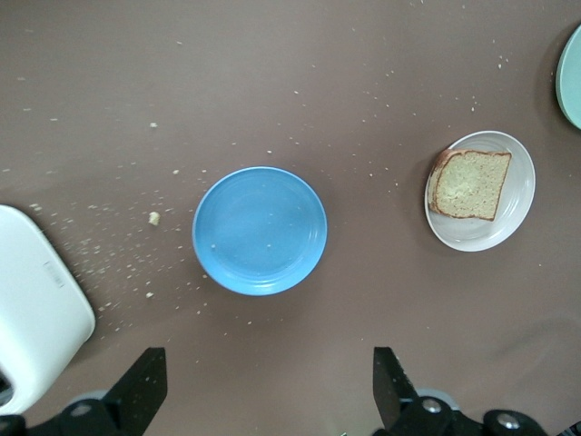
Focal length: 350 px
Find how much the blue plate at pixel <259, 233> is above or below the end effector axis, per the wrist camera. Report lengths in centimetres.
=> 1.1 cm up
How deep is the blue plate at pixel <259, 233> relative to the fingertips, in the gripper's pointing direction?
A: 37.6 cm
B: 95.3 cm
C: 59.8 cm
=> A: 37.6 cm
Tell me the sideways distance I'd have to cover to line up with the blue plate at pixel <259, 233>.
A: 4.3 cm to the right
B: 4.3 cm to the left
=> B: 4.3 cm to the left
